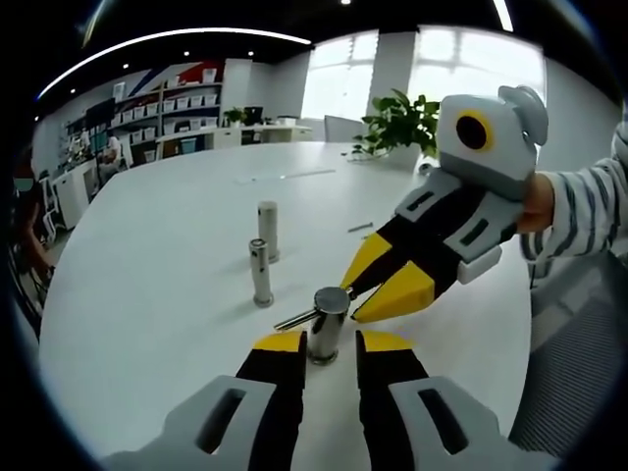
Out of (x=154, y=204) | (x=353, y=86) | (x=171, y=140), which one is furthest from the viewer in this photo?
(x=171, y=140)

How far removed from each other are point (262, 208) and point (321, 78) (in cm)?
426.4

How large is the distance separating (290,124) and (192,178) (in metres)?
3.548

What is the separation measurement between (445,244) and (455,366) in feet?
0.392

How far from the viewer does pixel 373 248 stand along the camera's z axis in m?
0.134

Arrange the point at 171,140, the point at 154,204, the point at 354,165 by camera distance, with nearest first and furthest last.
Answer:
1. the point at 154,204
2. the point at 354,165
3. the point at 171,140

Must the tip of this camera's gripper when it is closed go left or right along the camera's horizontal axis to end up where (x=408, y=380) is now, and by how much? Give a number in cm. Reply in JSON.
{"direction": "right", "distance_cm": 2.6}

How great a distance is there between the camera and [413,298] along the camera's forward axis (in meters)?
0.105

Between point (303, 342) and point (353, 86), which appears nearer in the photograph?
point (303, 342)

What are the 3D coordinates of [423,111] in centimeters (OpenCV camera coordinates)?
(42.0, -56.4, 71.0)

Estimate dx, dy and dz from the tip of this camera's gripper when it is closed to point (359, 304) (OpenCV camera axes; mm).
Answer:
(27, 4, 75)

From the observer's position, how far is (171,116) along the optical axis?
302.6cm

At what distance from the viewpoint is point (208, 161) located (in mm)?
602

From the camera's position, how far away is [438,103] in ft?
2.052

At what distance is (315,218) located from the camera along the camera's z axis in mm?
325

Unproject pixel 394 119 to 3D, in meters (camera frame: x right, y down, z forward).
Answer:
(0.285, -0.512, 0.739)

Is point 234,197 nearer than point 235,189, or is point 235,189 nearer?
point 234,197

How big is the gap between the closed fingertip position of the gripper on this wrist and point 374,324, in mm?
70

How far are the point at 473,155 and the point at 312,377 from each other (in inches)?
7.43

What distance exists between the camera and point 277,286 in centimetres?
19.7

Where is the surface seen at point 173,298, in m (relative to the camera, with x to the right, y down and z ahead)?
(-0.151, 0.058, 0.155)

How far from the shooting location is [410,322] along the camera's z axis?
17.6cm

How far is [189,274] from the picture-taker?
186mm

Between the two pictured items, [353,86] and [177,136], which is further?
[353,86]

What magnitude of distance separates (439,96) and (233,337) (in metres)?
2.876

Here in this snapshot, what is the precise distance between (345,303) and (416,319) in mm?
114

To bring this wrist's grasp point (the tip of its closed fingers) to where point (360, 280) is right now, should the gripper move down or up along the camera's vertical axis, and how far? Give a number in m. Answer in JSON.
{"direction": "up", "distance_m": 0.033}
